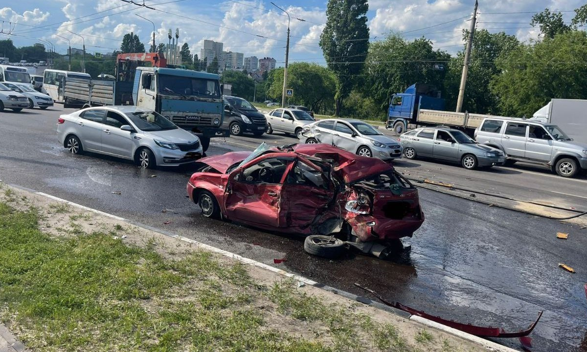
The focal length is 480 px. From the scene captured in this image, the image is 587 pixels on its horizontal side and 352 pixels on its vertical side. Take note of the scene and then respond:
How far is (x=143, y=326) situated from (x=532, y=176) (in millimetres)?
16478

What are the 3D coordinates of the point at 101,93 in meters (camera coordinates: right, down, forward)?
(-9.01, -3.89, 22.45)

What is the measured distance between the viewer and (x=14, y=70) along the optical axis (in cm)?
3519

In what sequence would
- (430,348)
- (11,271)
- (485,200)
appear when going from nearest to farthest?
(430,348)
(11,271)
(485,200)

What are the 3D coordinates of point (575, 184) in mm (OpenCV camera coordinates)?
(9450, 287, 16062)

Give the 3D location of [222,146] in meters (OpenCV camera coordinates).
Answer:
(-2.75, -1.15, 18.52)

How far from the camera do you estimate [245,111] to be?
23.6m

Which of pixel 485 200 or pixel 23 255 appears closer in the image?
pixel 23 255

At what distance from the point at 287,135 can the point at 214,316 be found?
2177cm

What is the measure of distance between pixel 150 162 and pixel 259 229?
589 centimetres

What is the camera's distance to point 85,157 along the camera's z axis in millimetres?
14133

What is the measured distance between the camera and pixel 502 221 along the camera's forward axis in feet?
33.7

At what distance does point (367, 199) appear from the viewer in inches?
274

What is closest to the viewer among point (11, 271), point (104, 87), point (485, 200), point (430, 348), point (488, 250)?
point (430, 348)

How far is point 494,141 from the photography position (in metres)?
19.8

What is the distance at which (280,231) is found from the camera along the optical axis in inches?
305

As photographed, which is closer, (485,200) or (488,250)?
(488,250)

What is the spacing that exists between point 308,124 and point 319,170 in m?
13.3

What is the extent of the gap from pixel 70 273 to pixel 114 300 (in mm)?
848

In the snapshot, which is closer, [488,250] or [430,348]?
[430,348]

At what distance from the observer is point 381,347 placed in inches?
168

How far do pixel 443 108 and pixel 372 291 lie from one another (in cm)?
3164

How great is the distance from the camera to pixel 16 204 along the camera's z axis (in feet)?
26.3
